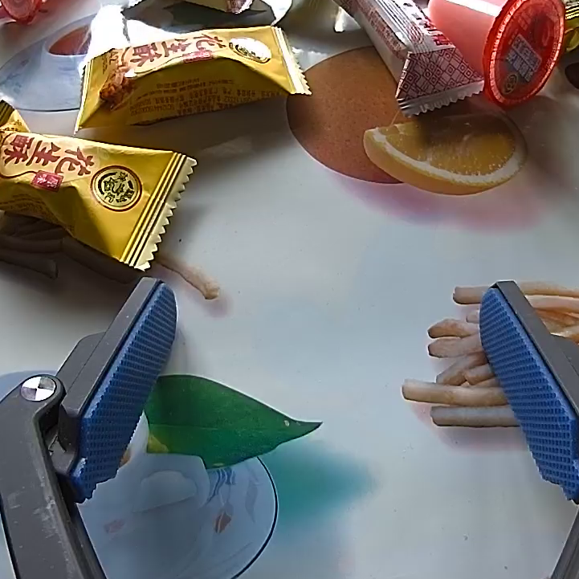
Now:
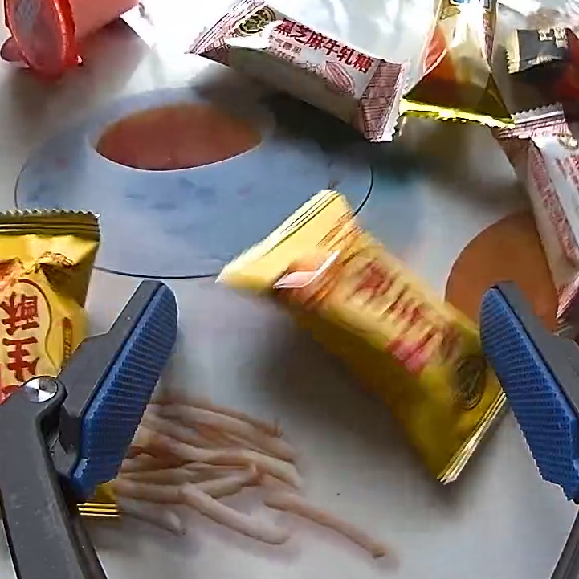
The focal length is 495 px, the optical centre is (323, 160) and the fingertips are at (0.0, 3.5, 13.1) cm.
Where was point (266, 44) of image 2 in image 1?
out of view
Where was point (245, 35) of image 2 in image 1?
out of view
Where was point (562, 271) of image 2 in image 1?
[396, 66]
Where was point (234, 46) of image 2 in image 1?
out of view
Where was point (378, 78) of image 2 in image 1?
out of view
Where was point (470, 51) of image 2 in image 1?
out of view
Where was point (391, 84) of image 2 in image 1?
out of view
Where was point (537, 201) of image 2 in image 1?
[368, 26]
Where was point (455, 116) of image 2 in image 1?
out of view
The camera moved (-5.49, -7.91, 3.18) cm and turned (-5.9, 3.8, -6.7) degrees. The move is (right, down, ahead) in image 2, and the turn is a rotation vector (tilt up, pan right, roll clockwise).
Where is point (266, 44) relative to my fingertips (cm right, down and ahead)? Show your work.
In image 1: out of view, so can't triangulate
Depth ≈ 15.6 cm
Right of the camera = (x - centre x) × depth / focal length = (266 - 323) × 15.6 / 495 = -1.8 cm
Down from the camera = (y - centre y) × depth / focal length = (44 - 160) × 15.6 / 495 = -3.7 cm
Offset = (right, down, depth) - fingertips = (-1.8, -3.7, 15.6) - (0.0, 3.5, 13.1) = (-1.8, -7.2, 2.5) cm
Between the fingers? no
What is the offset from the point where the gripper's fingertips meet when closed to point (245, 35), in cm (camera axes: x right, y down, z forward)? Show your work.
In image 1: out of view, so can't triangulate
Depth ≈ 15.9 cm
Right of the camera = (x - centre x) × depth / focal length = (245 - 323) × 15.9 / 495 = -2.5 cm
Down from the camera = (y - centre y) × depth / focal length = (35 - 160) × 15.9 / 495 = -4.0 cm
Offset = (right, down, depth) - fingertips = (-2.5, -4.0, 15.9) - (0.0, 3.5, 13.1) = (-2.5, -7.5, 2.8) cm
Between the fingers? no
